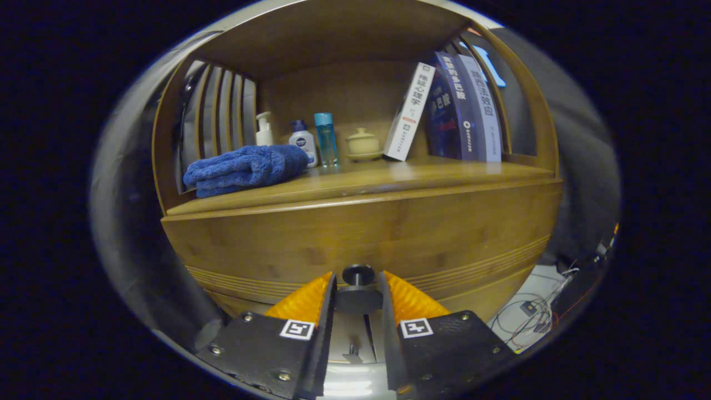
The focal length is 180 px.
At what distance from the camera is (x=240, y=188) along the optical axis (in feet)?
0.64

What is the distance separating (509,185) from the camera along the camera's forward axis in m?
0.13

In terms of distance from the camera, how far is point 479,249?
145mm

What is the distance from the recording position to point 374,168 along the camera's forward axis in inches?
9.35

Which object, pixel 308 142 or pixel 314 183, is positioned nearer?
pixel 314 183

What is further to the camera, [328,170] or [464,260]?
[328,170]

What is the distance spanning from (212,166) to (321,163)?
0.923 ft

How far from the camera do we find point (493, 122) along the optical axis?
20.4 cm

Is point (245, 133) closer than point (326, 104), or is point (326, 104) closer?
point (245, 133)

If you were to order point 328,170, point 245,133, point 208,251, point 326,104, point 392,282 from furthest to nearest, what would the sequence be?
point 326,104
point 245,133
point 328,170
point 208,251
point 392,282

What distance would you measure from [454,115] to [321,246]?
30.8 centimetres

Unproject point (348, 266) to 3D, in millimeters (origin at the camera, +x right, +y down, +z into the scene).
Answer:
(-10, 56, 143)

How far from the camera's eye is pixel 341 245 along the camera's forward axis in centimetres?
13.9

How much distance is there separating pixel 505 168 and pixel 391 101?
381mm

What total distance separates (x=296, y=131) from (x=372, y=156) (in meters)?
0.19

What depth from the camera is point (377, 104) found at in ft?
1.36

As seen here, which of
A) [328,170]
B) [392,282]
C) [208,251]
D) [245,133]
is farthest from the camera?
[245,133]

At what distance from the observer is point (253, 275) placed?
0.493 feet

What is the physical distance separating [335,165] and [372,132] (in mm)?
156

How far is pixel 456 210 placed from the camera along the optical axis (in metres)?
0.13

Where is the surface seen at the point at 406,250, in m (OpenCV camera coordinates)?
(0.038, 0.040, 0.142)

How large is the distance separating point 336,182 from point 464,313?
0.494 feet

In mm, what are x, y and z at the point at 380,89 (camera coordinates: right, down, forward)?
(55, -372, 397)
